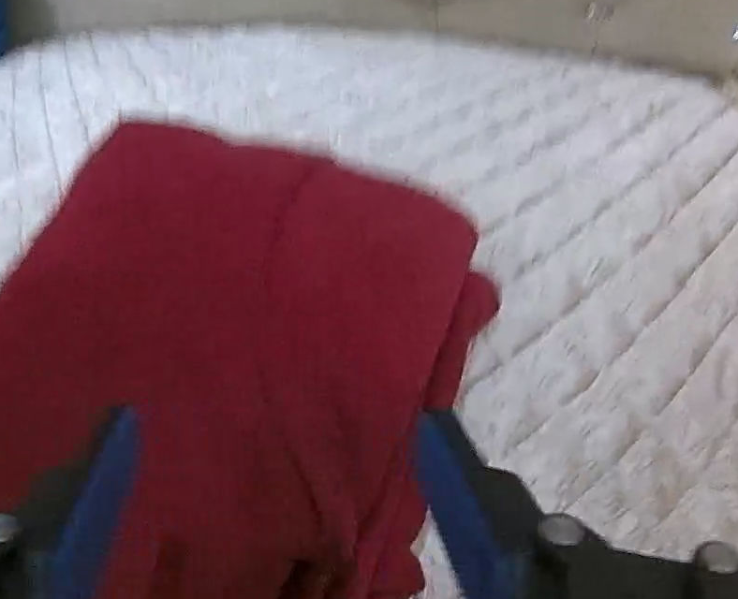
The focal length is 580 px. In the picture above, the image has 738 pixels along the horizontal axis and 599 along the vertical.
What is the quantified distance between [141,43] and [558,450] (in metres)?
0.544

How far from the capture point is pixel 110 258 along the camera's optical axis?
0.210 meters

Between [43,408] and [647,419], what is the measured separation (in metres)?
0.237

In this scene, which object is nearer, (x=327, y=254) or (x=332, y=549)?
(x=332, y=549)

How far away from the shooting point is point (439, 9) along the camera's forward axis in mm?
481

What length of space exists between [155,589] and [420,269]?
13.2 cm

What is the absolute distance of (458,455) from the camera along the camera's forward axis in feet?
0.317

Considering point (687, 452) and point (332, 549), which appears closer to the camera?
point (332, 549)

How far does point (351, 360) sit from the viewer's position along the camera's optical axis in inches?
6.82

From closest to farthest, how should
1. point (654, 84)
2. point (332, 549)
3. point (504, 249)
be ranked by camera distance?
point (332, 549) → point (504, 249) → point (654, 84)

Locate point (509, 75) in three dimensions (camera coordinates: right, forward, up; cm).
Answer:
(11.8, 42.7, 17.6)

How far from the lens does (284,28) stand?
0.510 metres

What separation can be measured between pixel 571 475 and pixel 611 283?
11.0cm

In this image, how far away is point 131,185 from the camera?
23.7cm

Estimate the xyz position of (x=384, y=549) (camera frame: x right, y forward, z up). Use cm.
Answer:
(0.7, 16.5, -7.7)

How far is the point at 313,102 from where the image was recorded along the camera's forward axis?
0.404 m

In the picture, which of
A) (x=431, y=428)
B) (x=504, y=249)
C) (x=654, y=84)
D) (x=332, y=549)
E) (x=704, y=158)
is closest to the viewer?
(x=431, y=428)

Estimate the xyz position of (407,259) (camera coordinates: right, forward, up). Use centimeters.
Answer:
(1.4, 20.1, 1.4)

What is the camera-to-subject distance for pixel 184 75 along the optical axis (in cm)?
44.8

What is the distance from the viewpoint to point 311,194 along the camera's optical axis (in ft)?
0.720

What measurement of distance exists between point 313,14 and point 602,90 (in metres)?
0.283

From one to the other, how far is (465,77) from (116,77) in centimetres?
31.3

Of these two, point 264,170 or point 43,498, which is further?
point 264,170
